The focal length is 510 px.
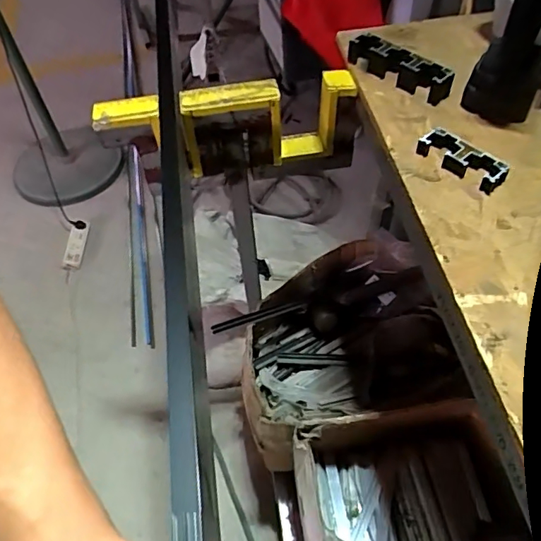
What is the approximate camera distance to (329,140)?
714 mm

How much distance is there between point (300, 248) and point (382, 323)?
38.2cm

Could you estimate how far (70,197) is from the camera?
1910mm

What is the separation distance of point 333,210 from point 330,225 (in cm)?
5.1

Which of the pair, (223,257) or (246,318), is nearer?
(246,318)

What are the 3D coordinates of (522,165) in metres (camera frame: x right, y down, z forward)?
(0.263, -0.109, 0.533)

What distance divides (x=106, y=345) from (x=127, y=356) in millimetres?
79

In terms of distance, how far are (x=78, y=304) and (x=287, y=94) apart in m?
1.11

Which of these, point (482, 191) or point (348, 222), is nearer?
point (482, 191)

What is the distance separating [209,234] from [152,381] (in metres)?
0.44

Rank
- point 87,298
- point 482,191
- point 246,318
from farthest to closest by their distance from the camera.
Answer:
point 87,298
point 246,318
point 482,191

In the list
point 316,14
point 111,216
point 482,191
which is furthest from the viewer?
point 111,216

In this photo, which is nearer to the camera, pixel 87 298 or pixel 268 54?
pixel 87 298

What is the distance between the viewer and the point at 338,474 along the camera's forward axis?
35.09 inches

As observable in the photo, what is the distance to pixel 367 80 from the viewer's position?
639mm

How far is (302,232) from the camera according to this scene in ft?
4.54

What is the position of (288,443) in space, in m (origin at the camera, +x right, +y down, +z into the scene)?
(0.032, 0.313, 0.923)

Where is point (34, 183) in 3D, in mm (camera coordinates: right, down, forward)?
(-887, -326, 1927)

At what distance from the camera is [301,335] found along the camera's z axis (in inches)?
41.90

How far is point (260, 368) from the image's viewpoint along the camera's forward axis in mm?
1031

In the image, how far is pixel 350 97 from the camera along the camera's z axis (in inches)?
25.71

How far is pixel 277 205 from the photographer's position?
5.844ft

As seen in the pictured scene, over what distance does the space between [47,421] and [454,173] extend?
0.43 meters
